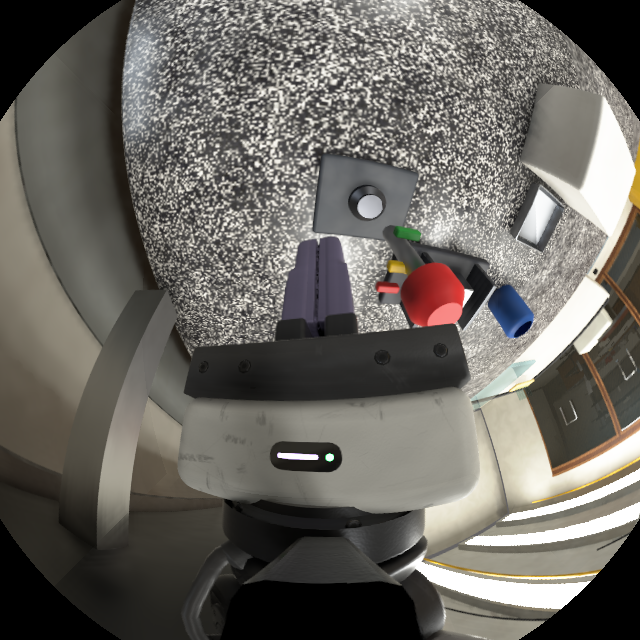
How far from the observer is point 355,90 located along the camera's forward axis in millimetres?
173

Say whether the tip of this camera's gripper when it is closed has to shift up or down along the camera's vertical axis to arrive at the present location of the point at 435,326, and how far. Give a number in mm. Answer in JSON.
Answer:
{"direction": "down", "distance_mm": 34}

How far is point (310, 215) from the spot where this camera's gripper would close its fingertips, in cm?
21.5

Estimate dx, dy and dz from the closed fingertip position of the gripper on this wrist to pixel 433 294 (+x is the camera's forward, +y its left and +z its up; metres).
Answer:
(-0.002, -0.066, -0.017)

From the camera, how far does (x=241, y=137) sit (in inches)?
8.29

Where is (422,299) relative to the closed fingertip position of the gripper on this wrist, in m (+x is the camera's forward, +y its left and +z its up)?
(0.003, -0.060, -0.020)

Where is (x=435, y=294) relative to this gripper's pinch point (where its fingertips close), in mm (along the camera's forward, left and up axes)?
(-2, -67, -17)

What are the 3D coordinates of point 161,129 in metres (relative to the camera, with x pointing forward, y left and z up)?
(0.173, 0.213, 0.255)

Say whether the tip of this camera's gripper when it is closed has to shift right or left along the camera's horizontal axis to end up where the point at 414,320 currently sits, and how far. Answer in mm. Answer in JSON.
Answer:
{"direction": "right", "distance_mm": 61}

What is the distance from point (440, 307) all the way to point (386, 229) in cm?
11.5

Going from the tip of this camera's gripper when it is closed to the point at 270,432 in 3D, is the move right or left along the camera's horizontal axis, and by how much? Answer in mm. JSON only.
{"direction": "left", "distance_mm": 16}

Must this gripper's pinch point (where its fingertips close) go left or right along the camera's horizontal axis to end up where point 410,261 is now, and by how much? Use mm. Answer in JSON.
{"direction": "right", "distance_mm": 68}

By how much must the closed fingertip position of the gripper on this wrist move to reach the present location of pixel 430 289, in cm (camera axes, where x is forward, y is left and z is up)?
(-0.1, -6.4, -1.4)

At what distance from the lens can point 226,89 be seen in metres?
0.156

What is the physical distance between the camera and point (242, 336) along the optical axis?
0.491 metres

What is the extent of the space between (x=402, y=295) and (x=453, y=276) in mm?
38

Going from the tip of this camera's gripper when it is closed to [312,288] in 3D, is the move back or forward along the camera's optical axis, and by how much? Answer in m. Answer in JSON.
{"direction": "back", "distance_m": 0.035}

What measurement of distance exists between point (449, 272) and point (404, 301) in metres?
0.037

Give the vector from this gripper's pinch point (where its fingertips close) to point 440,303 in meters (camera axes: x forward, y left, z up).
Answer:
(-0.004, -0.070, -0.022)

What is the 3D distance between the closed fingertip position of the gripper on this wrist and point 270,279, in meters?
0.275
